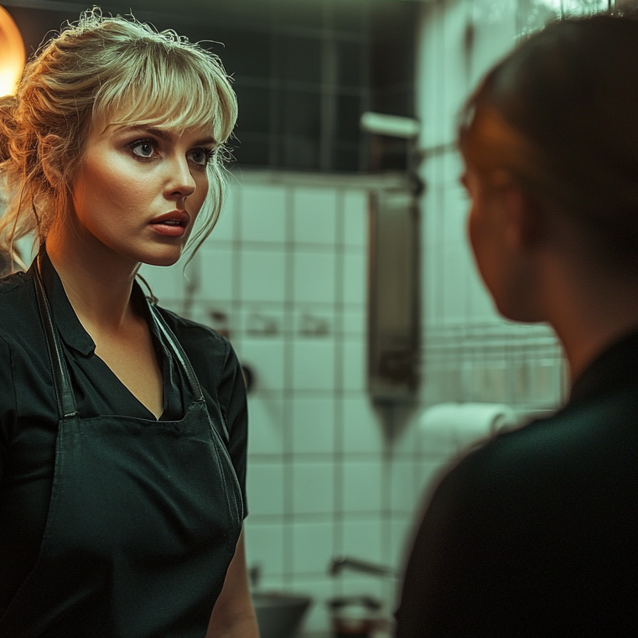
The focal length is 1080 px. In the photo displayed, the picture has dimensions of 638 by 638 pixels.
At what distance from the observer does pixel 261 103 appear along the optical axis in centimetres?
327

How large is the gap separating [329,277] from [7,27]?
1168mm

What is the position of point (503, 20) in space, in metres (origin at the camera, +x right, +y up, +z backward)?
(0.50, 0.81, -2.91)

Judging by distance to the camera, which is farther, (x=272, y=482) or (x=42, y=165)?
(x=272, y=482)

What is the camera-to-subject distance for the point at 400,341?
330 cm

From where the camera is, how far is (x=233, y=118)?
1318 mm

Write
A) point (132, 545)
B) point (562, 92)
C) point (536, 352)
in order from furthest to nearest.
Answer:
point (536, 352)
point (132, 545)
point (562, 92)

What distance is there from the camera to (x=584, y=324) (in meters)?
0.62

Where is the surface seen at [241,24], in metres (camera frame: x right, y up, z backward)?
(-0.23, 0.89, -3.25)

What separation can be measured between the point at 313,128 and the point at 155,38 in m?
2.09

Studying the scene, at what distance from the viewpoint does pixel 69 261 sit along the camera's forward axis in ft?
4.11

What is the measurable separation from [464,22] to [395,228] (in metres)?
0.64

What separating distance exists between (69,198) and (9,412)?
29 centimetres

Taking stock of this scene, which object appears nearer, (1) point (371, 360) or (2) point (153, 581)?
(2) point (153, 581)

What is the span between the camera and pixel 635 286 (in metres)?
0.61

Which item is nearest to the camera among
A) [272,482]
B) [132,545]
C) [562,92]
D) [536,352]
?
[562,92]

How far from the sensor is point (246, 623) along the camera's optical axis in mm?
1328

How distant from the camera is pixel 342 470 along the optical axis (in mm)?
3315

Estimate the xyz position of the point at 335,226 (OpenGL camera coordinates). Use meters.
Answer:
(0.05, 0.28, -3.32)

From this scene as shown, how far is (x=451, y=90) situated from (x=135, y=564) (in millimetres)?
2337

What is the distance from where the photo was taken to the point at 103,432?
1156mm

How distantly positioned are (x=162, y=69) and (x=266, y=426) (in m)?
2.08

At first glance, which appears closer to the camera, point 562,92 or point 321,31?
point 562,92
